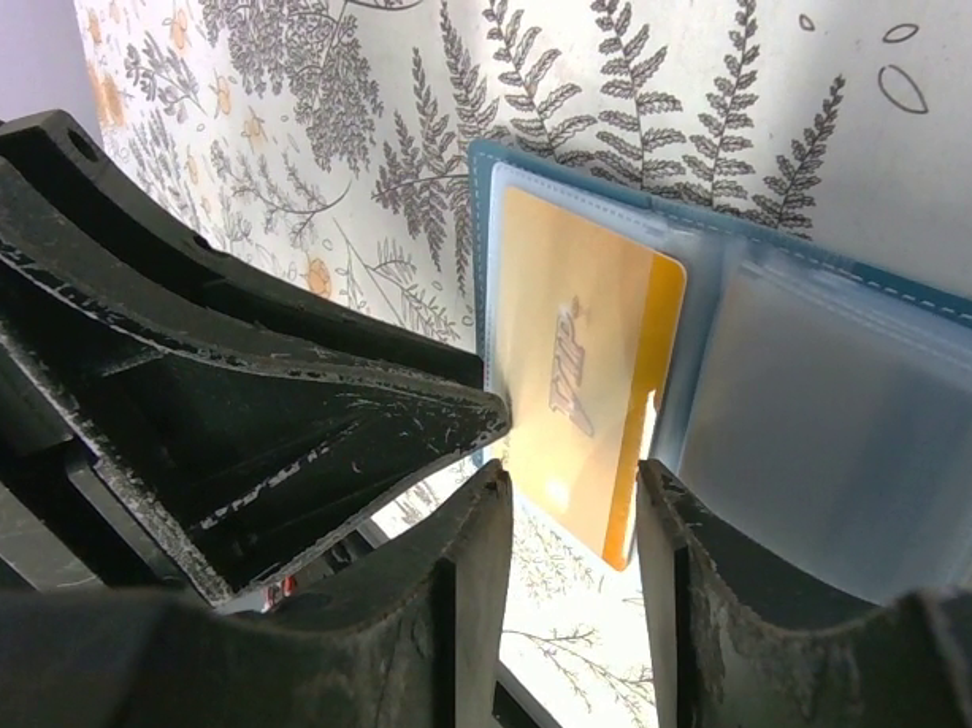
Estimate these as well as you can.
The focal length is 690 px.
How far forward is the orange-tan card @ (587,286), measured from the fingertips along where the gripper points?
3.4cm.
